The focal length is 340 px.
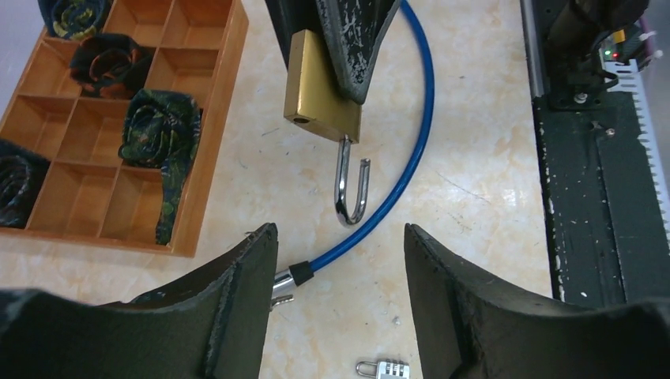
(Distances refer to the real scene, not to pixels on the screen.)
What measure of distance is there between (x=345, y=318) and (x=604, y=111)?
39.7cm

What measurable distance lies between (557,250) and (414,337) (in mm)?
184

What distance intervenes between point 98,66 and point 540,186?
562mm

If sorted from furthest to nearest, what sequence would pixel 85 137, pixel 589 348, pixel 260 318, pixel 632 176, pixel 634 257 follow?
pixel 85 137
pixel 632 176
pixel 634 257
pixel 260 318
pixel 589 348

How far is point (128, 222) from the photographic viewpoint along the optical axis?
40.5cm

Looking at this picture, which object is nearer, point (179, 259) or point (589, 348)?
point (589, 348)

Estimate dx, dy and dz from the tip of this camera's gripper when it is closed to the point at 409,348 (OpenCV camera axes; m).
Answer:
(0.072, 0.147, 0.205)

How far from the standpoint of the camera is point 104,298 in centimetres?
39.0

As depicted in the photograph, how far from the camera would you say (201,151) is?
0.39 metres

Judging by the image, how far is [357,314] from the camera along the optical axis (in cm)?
36.8

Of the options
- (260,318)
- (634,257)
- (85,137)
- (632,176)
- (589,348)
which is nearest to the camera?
(589,348)

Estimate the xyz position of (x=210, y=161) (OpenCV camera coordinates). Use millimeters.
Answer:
(-158, -34, 415)

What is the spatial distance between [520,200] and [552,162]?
6.4 cm

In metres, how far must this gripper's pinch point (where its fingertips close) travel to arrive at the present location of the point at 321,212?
0.26

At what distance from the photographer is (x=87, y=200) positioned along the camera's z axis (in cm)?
42.5

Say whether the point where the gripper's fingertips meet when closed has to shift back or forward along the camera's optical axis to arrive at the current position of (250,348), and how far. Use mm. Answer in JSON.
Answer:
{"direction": "back", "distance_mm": 46}

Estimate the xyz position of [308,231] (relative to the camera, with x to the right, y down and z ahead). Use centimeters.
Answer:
(-3.7, 4.9, 39.9)

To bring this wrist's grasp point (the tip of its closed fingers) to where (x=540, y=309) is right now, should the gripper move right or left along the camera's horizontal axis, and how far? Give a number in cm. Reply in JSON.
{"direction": "right", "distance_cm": 3.7}

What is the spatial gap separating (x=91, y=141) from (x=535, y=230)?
0.56 m

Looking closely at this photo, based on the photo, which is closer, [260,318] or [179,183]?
[260,318]

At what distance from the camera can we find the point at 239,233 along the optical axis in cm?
40.4

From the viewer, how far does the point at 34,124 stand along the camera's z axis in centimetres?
45.1

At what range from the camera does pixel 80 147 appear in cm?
42.7

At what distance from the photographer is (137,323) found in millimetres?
48

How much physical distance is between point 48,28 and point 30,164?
0.685 feet

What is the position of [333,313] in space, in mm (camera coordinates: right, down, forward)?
(-8, 134, 370)
